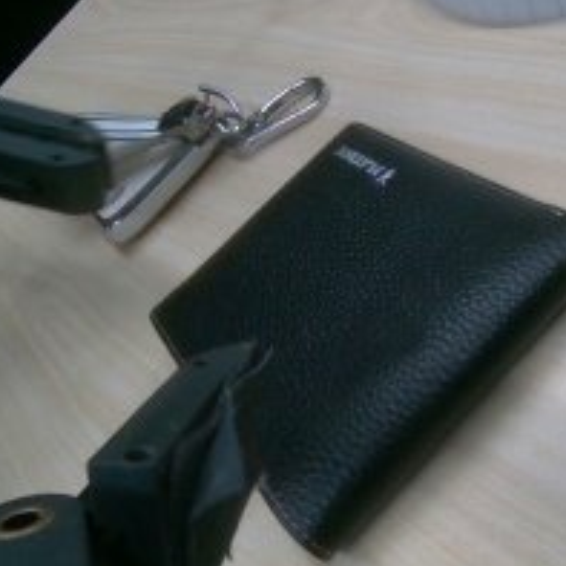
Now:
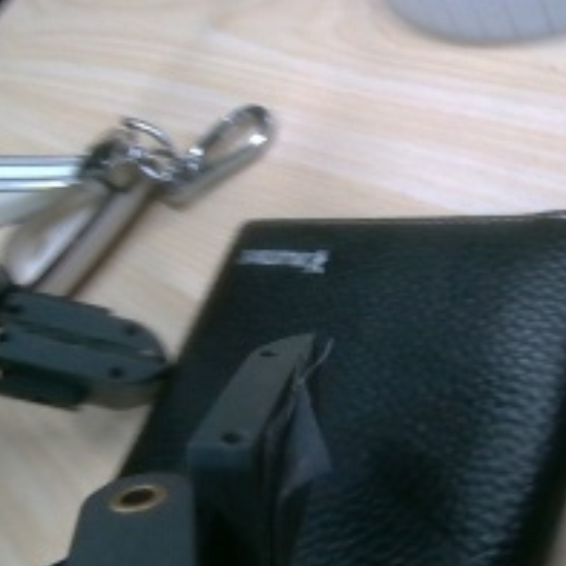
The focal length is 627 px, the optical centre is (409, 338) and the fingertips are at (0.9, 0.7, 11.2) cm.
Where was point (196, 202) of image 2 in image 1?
[259, 153]
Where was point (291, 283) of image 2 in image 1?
[362, 186]
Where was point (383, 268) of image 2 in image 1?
[423, 200]
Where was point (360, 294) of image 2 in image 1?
[400, 214]
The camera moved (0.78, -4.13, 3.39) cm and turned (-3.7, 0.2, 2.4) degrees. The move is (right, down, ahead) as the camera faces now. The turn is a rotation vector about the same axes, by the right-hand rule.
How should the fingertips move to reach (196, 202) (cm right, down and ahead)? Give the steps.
In image 1: (259, 153)
Lens distortion: small
Corrected for the turn = (259, 153) rotated by (3.7, -0.2, -2.4) degrees = (245, 115)
Disparity in y = 115 - 202 = -87 px
Pixels from centre = 115 - 338 = -223 px
Depth = (focal length * move down - pixels from centre * move ahead) / disparity = (627 * (-4.13) - (-223) * 3.39) / (-87) = (-2589.51 - (-755.97)) / (-87) = -1833.54 / (-87) = 21.1 cm
Right of the camera = (x - centre x) * depth / focal length = (196 - 409) * 21.1 / 627 = -7.2 cm
Down from the camera = (y - centre y) * depth / focal length = (202 - 338) * 21.1 / 627 = -4.6 cm
From the fingertips = (right, down, depth) - fingertips = (-7.2, -4.6, 21.1) - (0.9, 0.7, 11.2) = (-8.1, -5.3, 9.9) cm
If I closed now, would that point be between the fingertips? no
